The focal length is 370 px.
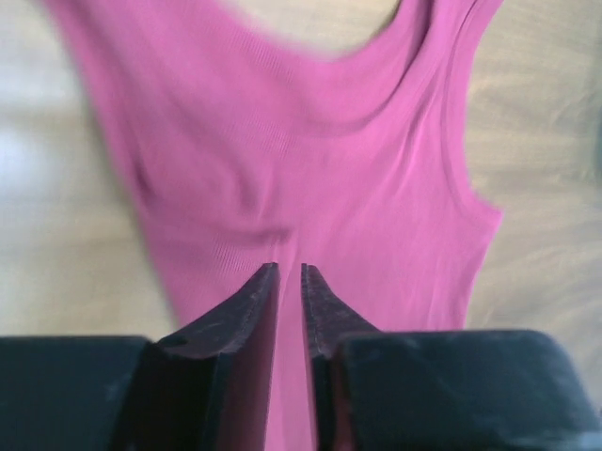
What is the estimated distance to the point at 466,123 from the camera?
0.297m

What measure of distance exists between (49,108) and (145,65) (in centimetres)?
4.7

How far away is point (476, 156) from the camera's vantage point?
312mm

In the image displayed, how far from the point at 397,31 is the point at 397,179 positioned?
100 mm

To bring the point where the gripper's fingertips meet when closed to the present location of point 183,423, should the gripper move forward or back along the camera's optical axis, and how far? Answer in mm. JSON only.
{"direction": "back", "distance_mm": 103}

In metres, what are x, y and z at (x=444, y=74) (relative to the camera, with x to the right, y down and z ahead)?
(0.105, -0.117, 0.273)

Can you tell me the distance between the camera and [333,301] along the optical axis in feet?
0.330

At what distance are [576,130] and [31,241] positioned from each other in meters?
0.480

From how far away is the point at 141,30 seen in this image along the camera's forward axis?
0.171m

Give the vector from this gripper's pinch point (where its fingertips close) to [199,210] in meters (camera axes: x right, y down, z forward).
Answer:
(-0.051, -0.027, 0.054)

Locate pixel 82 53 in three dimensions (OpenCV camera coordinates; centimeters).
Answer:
(-9.8, -7.9, 16.2)

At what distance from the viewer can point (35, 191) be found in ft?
0.538

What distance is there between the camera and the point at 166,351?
4.0 centimetres

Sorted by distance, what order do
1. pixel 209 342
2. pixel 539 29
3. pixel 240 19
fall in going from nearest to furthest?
pixel 209 342 → pixel 240 19 → pixel 539 29

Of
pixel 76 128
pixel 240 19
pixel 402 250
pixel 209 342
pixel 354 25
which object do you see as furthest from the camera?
pixel 402 250

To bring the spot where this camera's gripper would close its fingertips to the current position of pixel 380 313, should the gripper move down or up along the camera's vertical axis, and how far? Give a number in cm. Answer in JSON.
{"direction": "down", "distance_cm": 4.9}

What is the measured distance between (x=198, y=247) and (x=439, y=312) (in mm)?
229

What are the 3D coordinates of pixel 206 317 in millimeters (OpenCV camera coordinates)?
(-24, 21, 91)

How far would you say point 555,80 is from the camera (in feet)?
1.139

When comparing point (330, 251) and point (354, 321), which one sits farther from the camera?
point (330, 251)

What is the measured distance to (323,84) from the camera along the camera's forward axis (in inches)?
8.84

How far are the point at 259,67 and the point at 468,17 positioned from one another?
17.9 centimetres

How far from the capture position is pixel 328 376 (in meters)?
0.047

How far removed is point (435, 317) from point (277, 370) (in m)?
0.158

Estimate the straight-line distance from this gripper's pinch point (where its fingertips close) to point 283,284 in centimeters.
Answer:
9.3

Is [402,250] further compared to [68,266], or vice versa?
[402,250]

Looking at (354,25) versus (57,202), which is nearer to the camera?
(57,202)
